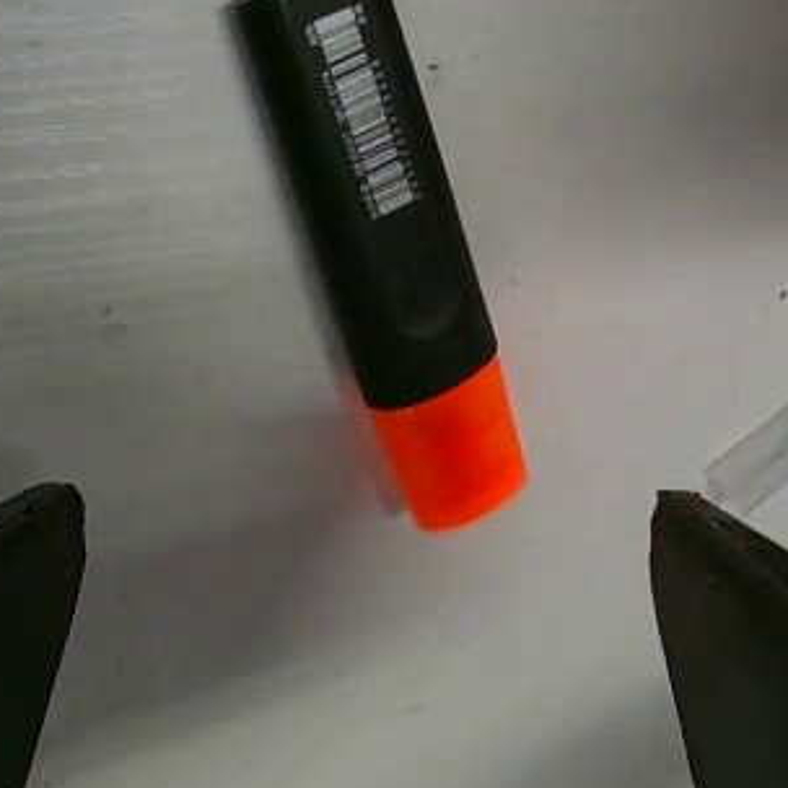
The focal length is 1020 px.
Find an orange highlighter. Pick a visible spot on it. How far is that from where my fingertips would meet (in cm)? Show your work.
Where the fingertips would meet: at (361, 510), depth ~ 14.9 cm
Orange highlighter: at (322, 34), depth ~ 15.1 cm
Forward = object depth - fingertip depth = 15.1 - 14.9 = 0.2 cm
Right of the fingertips ~ -0.6 cm
Down from the fingertips ~ -7.0 cm
Distance = sqrt(forward**2 + right**2 + down**2) = sqrt(0.2**2 + (-0.6)**2 + (-7.0)**2) = 7.0 cm
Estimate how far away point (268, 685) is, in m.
0.212
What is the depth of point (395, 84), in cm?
15.9
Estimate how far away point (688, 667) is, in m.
0.129
